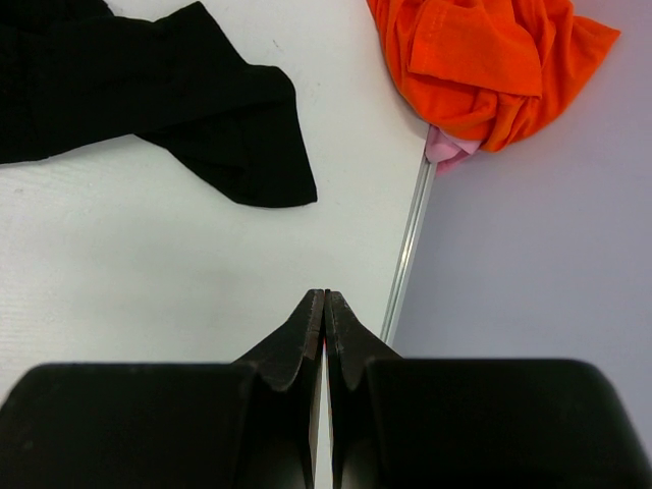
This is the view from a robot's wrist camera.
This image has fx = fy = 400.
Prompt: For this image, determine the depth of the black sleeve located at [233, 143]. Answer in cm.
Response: The depth is 28.9 cm.

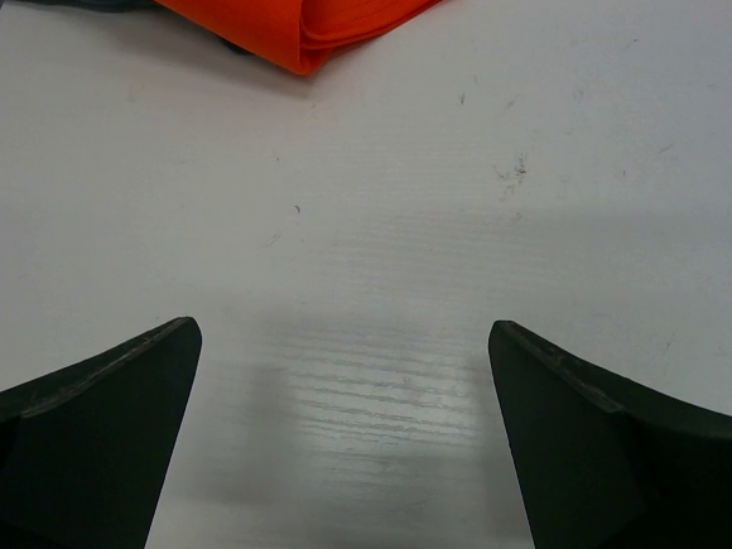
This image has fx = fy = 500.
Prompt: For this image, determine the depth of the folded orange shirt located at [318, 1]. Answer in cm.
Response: The depth is 21.9 cm.

